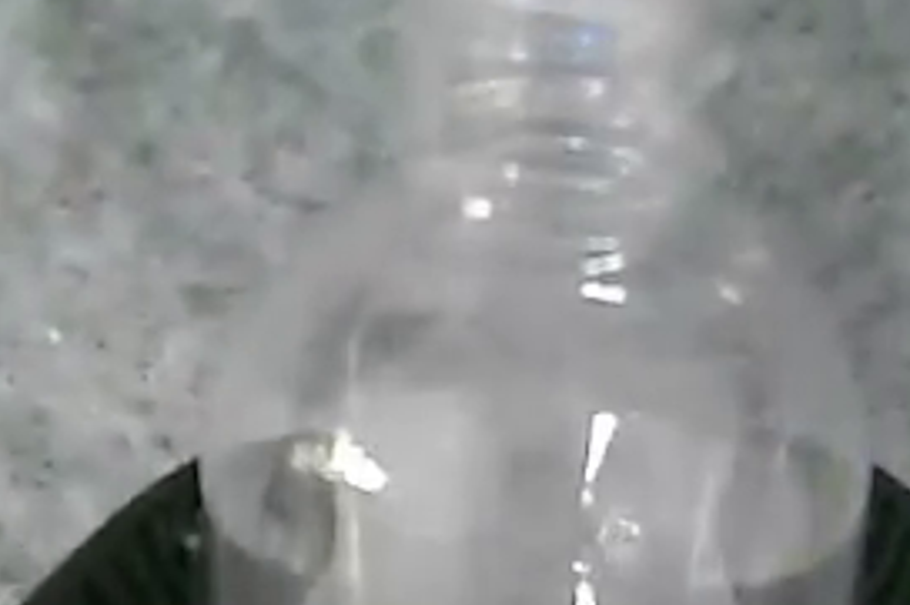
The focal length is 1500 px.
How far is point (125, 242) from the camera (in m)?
0.121
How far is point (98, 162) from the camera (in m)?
0.118
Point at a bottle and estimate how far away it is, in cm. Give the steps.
Location: (540, 469)
Edges: (205, 474), (864, 474)
Size in pixels = 864 - 205 = 659 px
Physical size ≈ 5.2 cm
Depth = focal length × physical size / size in pixels = 1500 × 5.2 / 659 = 11.8 cm
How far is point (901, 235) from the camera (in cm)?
11.8
